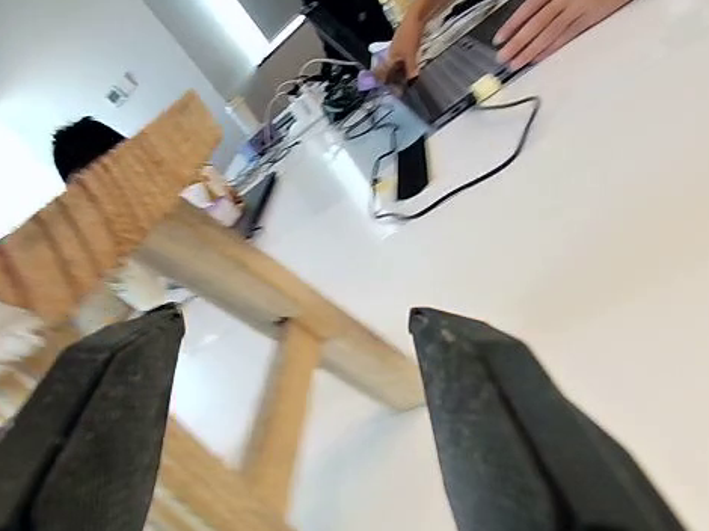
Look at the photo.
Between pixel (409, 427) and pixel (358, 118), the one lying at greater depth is pixel (358, 118).
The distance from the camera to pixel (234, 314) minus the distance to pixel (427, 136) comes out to -15 in.
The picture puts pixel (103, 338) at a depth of 3 in.
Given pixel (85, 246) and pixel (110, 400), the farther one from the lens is pixel (85, 246).
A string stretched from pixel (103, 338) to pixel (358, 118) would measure 36 in.
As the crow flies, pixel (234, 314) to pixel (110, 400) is 6 in.
